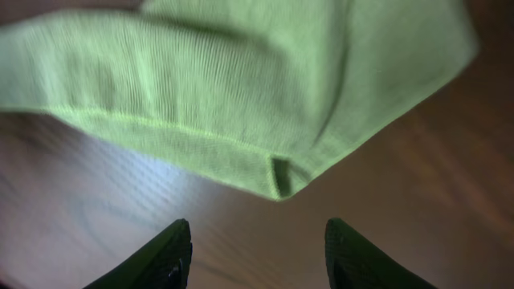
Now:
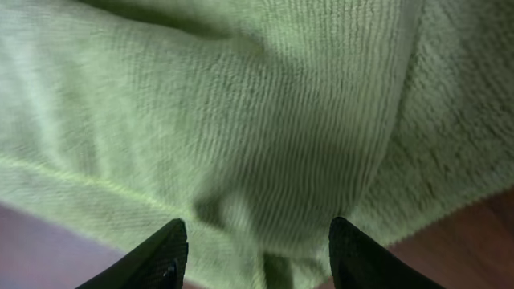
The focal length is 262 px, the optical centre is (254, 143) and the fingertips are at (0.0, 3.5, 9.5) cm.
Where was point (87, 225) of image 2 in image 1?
[168, 153]
